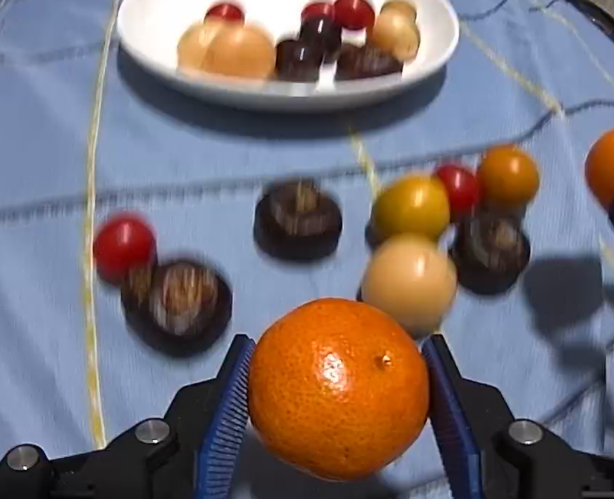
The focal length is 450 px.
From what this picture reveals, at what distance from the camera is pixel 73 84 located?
10.98 inches

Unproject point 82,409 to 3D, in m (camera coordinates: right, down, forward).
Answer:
(-0.098, 0.069, 0.168)

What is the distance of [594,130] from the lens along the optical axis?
29.2cm

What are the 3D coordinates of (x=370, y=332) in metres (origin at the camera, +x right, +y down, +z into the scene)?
(0.015, 0.020, 0.104)

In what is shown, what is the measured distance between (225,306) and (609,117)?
342 millimetres

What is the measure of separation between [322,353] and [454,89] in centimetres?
27.3

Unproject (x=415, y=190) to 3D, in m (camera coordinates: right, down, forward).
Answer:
(0.050, -0.027, 0.201)

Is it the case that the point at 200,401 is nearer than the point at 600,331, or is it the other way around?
the point at 200,401

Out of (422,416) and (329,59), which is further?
(329,59)

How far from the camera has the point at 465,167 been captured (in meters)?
0.227

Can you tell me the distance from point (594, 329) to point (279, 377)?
19.2 centimetres

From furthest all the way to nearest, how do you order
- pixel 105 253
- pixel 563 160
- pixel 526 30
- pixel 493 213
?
pixel 526 30 > pixel 563 160 > pixel 493 213 > pixel 105 253

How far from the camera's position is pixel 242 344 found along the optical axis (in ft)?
0.367

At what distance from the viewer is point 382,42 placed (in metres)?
0.288

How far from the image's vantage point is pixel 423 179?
0.669ft

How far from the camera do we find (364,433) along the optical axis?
0.302ft

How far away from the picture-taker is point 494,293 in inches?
8.46

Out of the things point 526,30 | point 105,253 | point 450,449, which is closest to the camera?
point 450,449

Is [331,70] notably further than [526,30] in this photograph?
No

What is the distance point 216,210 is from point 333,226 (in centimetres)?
6.4

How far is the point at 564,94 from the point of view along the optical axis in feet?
1.028

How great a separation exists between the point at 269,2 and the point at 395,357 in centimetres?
35.0

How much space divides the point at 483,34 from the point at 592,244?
23.5 centimetres
